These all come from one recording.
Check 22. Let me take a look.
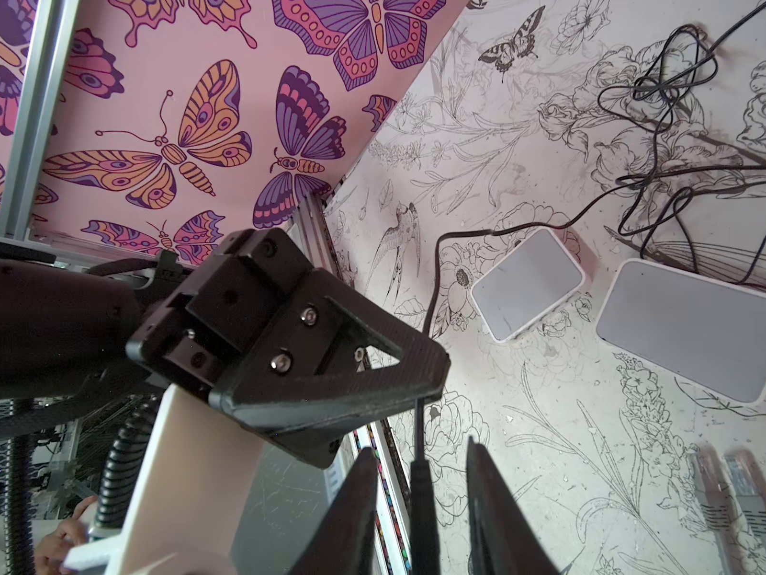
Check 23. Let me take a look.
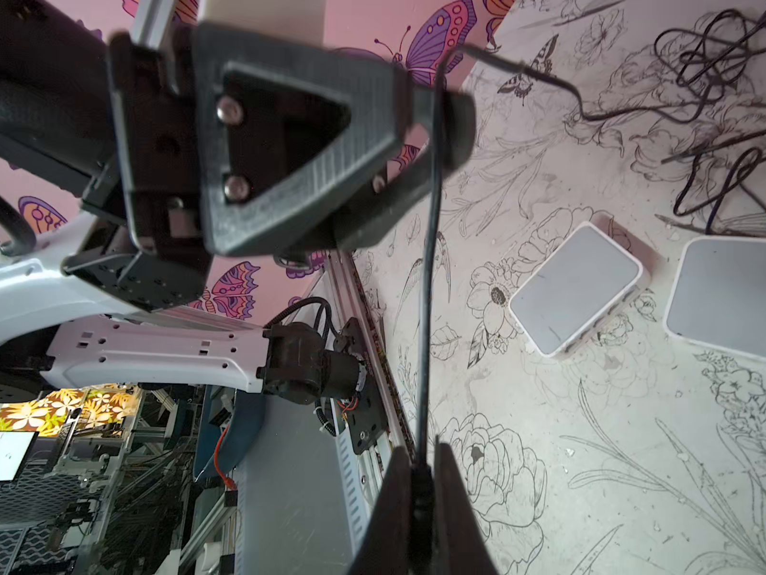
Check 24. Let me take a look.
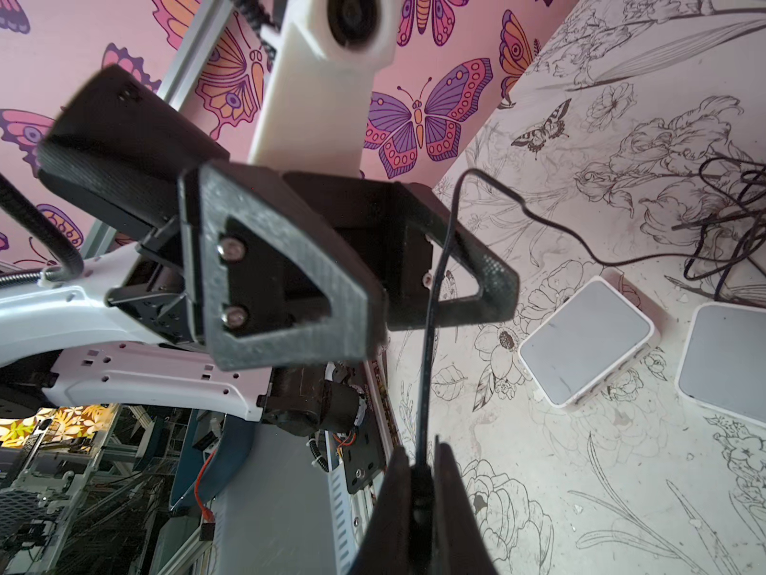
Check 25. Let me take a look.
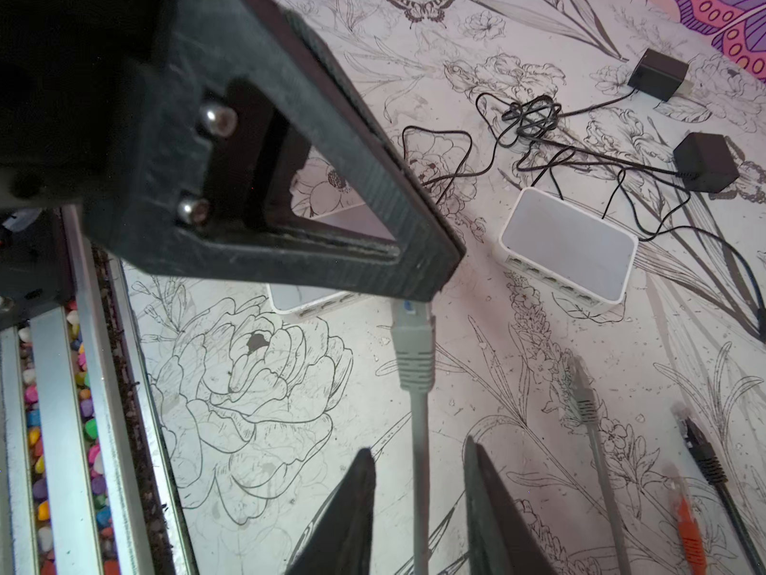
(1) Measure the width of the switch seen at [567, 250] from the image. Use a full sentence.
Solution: A gripper closing on the switch seen at [567, 250] needs an opening of about 7.1 cm.
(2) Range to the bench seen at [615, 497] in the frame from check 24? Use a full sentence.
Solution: The scene depth at the bench seen at [615, 497] in the frame from check 24 is 24.6 cm.
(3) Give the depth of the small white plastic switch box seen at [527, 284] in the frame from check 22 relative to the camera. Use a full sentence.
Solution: The small white plastic switch box seen at [527, 284] in the frame from check 22 appears at a camera distance of 31.6 cm.
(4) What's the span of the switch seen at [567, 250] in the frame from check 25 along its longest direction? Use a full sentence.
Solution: The actual length of the switch seen at [567, 250] in the frame from check 25 is close to 10.3 cm.
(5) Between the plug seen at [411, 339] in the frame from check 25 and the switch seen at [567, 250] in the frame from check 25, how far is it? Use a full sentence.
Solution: The real-world distance between the switch seen at [567, 250] in the frame from check 25 and the plug seen at [411, 339] in the frame from check 25 is approximately 20.7 cm.
